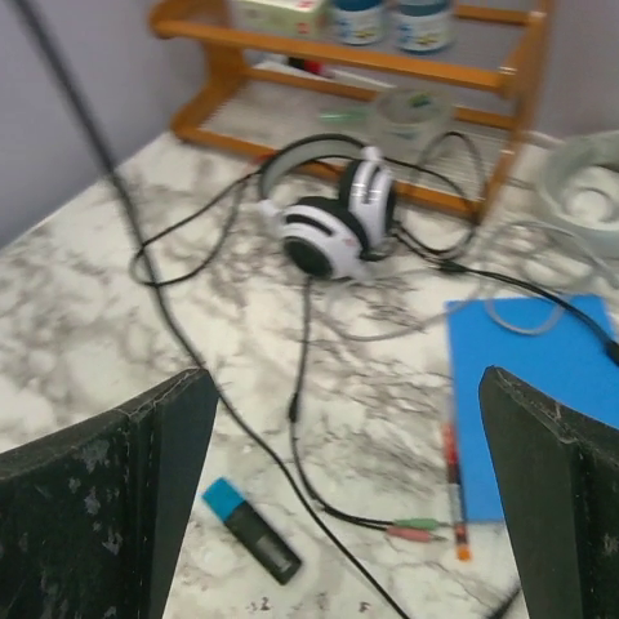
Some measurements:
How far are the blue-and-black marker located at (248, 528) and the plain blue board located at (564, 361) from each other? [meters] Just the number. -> 0.321
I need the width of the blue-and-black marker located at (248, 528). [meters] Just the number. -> 0.025
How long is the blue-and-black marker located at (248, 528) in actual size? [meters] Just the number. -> 0.105
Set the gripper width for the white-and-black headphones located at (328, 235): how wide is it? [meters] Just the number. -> 0.153
